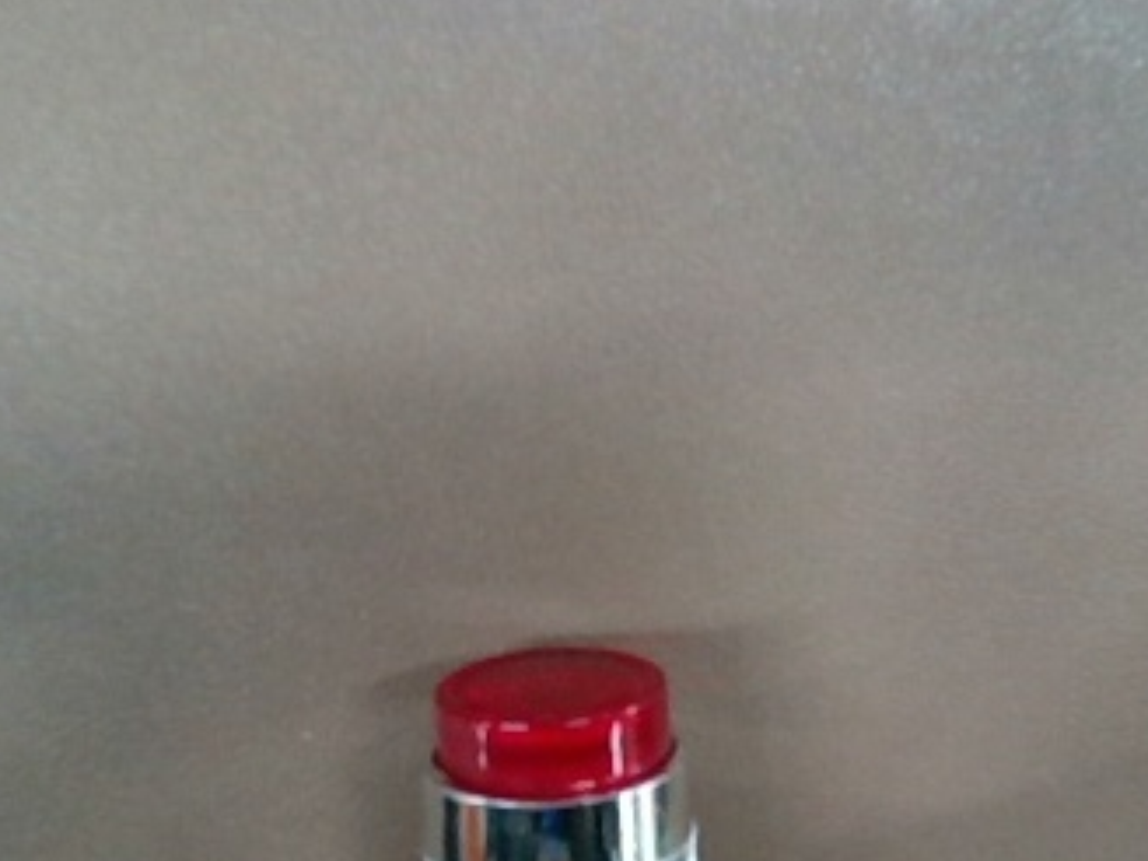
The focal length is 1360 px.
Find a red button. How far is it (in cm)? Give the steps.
Location: (533, 722)
Edge pixels: (439, 724), (670, 724)
Size in pixels = 670 - 439 = 231 px
Physical size ~ 2.2 cm
Distance = focal length * physical size / size in pixels = 1360 * 2.2 / 231 = 13.0 cm
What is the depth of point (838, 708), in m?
0.152
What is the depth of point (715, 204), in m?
0.136
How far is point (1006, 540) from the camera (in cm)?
14.8
